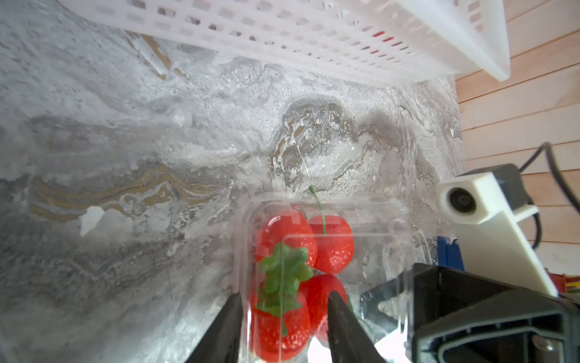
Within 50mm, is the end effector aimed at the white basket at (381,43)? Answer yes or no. no
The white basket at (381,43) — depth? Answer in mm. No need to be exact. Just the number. 121
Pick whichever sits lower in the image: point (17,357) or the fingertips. point (17,357)
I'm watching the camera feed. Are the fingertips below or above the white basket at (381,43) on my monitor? below
